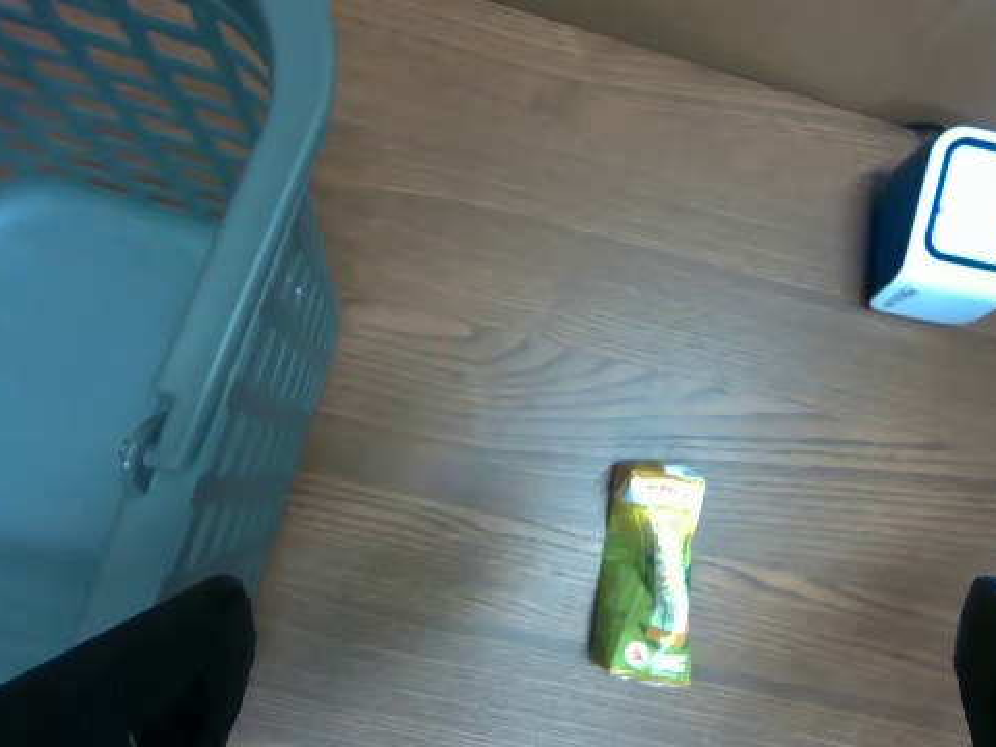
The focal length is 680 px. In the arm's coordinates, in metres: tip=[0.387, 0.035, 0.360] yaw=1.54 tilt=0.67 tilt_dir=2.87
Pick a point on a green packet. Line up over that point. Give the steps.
Green packet: pixel (640, 631)
Where the gripper would land: (491, 531)
Error right in the image ≈ 0.092 m
Error up in the image ≈ -0.059 m
Image right, in the arm's axes = (cos(yaw), sin(yaw)) = (cos(1.54), sin(1.54)) = (0.031, 1.000)
Image up, in the arm's axes = (-sin(yaw), cos(yaw)) = (-1.000, 0.031)
Move = error right × image right + error up × image up = 0.092 × (0.031, 1.000) + (-0.059) × (-1.000, 0.031) = (0.062, 0.090) m
New position = tip + move = (0.387, 0.035) + (0.062, 0.090) = (0.449, 0.125) m
Length of the move = √(0.062² + 0.090²) = 0.109 m
Lined up before moving (within 0.02 m)? 0.109 ≥ 0.02, so no
